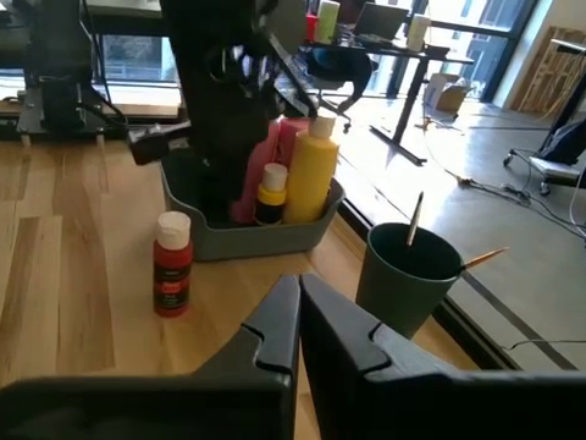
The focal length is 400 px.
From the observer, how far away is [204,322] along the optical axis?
0.367 metres

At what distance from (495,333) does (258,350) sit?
1.863 m

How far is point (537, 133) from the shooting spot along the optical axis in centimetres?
447.3

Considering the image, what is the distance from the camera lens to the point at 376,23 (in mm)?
2596

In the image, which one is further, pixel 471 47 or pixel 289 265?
pixel 471 47

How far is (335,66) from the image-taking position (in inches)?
106.77

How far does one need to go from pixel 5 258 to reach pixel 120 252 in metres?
0.111

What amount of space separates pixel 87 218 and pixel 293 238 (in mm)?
250

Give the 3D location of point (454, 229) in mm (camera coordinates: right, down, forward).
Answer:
(942, 53, 2377)

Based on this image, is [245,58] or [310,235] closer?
[245,58]

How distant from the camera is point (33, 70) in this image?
1.802 ft

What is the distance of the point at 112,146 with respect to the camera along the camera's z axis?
630mm

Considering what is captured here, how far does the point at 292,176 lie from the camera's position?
44.1 cm

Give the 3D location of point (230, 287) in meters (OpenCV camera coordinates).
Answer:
(-0.067, 0.071, 0.412)

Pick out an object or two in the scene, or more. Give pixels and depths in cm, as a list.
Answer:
- tall yellow squeeze bottle (314, 172): 43.2 cm
- teal bin (236, 238): 42.4 cm

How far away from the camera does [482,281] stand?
6.447ft

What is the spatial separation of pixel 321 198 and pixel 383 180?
241.7 cm

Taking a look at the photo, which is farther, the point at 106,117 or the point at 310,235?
the point at 106,117
